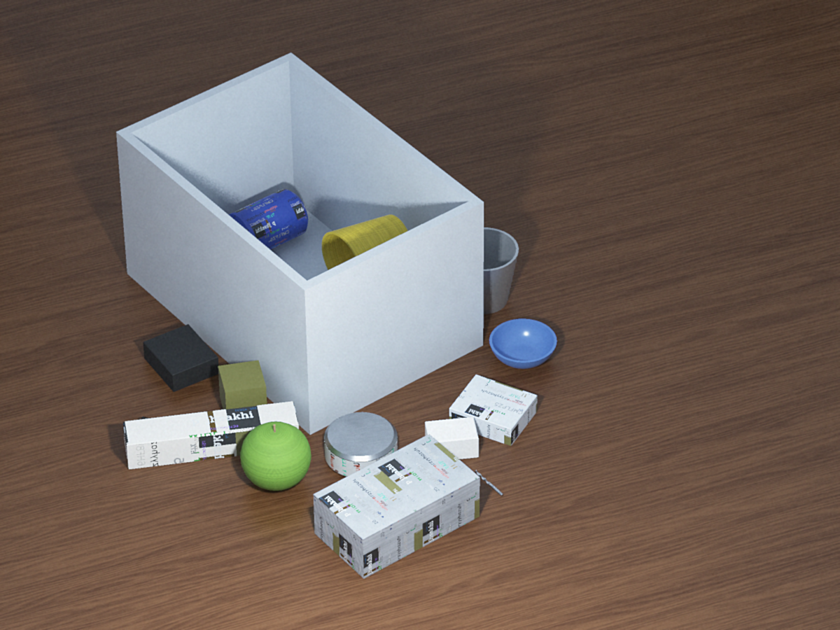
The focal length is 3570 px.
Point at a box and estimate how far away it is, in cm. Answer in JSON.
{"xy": [180, 358], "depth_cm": 425.2}
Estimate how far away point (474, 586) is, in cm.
399.0
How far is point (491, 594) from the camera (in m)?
3.981
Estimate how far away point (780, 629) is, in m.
3.935
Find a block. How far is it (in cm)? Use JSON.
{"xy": [456, 436], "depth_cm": 413.5}
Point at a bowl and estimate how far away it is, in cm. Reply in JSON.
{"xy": [523, 343], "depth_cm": 430.4}
